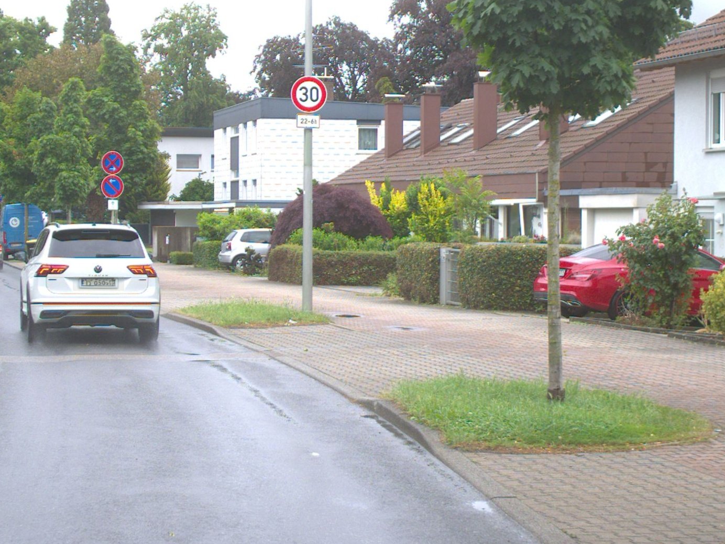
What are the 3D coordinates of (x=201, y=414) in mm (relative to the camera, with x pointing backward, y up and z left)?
(-15252, -1209, 1368)

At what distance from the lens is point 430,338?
24.3m

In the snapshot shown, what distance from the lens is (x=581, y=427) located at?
13.3m

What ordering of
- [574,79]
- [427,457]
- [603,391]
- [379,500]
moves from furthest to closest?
[603,391], [574,79], [427,457], [379,500]

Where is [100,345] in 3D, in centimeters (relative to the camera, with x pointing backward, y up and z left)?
(-2350, -96, 344)

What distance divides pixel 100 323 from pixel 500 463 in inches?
479

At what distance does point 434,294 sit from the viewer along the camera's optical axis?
116 feet

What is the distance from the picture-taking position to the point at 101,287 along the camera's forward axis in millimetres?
23745

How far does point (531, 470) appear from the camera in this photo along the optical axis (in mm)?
12000

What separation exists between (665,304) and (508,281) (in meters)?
4.62

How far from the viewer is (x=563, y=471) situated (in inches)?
472

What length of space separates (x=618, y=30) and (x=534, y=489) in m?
4.79

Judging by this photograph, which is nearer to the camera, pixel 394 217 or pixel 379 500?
pixel 379 500

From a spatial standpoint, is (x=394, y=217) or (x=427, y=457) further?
(x=394, y=217)

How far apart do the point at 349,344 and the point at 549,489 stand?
12374mm

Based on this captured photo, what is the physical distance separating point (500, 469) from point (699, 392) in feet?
18.1

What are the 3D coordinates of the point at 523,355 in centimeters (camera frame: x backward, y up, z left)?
(-2157, -99, -193)

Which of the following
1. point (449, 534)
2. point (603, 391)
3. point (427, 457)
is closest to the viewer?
point (449, 534)

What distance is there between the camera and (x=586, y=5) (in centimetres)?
1474

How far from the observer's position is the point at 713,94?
121 feet

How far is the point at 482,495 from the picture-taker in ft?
36.2

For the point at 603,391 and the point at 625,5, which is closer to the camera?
the point at 625,5

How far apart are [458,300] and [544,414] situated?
20.4m
